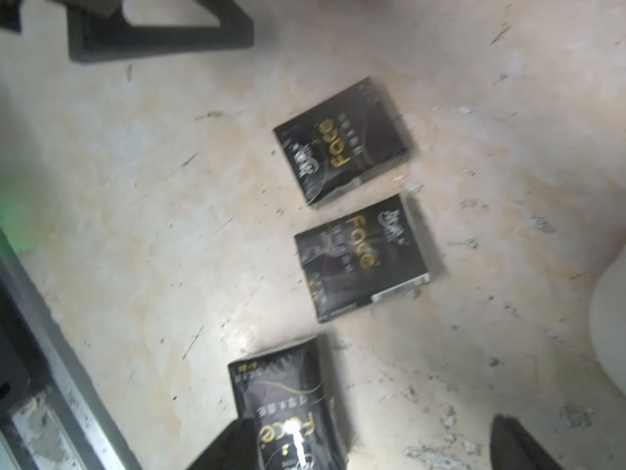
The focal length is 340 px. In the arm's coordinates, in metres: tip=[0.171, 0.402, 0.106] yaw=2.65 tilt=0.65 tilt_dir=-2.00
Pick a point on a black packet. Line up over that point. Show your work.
Black packet: pixel (343, 142)
Going straight down, the gripper lands at: (369, 379)
Offset right in the image ≈ -0.013 m
Offset up in the image ≈ 0.117 m
Image right, in the arm's axes = (cos(yaw), sin(yaw)) = (cos(2.65), sin(2.65)) = (-0.882, 0.472)
Image up, in the arm's axes = (-sin(yaw), cos(yaw)) = (-0.472, -0.882)
Move = offset right × image right + offset up × image up = -0.013 × (-0.882, 0.472) + 0.117 × (-0.472, -0.882) = (-0.044, -0.109) m
Goal = tip + move = (0.171, 0.402) + (-0.044, -0.109) = (0.127, 0.293) m
Length of the move = √((-0.044)² + (-0.109)²) = 0.118 m
Lined up already (within 0.02 m)? 0.118 ≥ 0.02, so no
